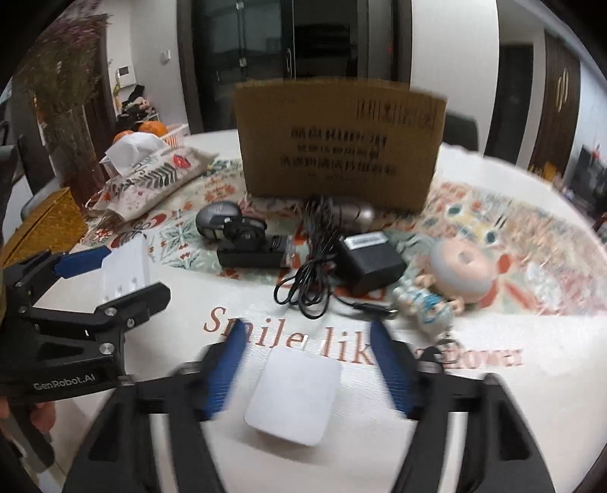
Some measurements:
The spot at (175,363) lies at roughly 14.3 centimeters from the camera.
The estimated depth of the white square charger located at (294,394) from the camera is 11.2 centimeters.
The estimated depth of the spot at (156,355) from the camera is 14.6 centimeters.
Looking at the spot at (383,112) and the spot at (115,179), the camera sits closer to the spot at (383,112).
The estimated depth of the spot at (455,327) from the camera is 15.8 centimeters.
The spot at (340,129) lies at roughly 20.9 centimeters from the camera.
